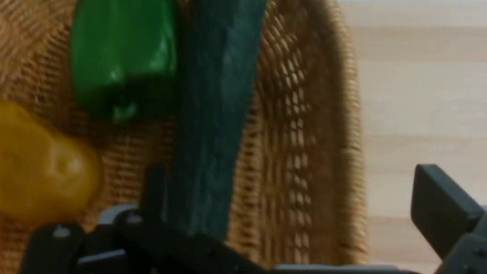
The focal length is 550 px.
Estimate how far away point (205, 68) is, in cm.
26.2
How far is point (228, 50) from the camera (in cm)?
26.0
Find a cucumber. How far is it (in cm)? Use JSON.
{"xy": [227, 45], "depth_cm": 26.0}
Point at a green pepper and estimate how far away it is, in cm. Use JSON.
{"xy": [125, 45], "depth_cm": 28.8}
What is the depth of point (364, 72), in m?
0.342
